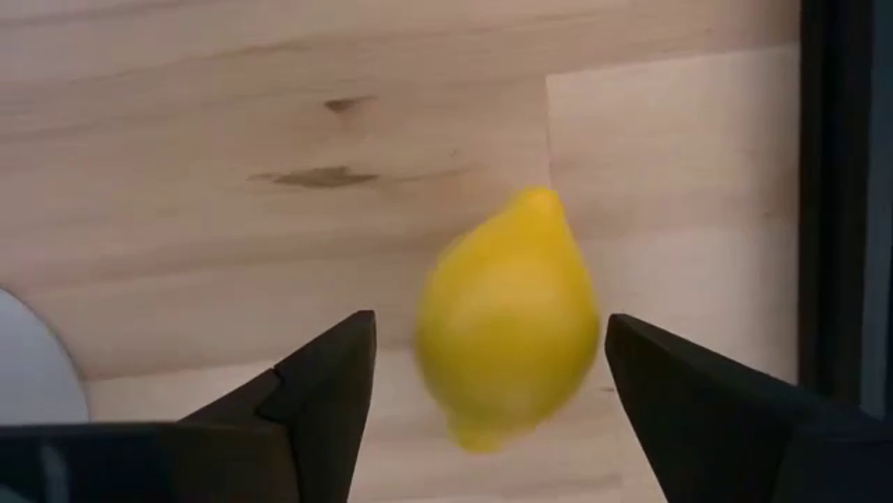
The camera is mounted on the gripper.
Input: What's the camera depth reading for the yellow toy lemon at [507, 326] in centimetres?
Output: 8.1
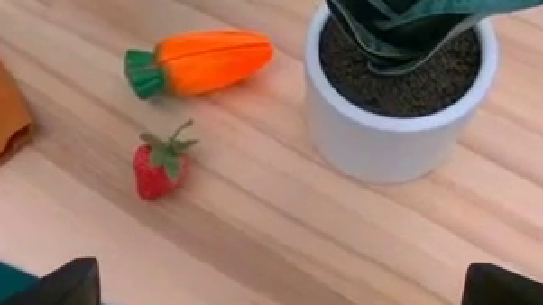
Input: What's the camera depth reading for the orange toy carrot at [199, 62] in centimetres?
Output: 35.9
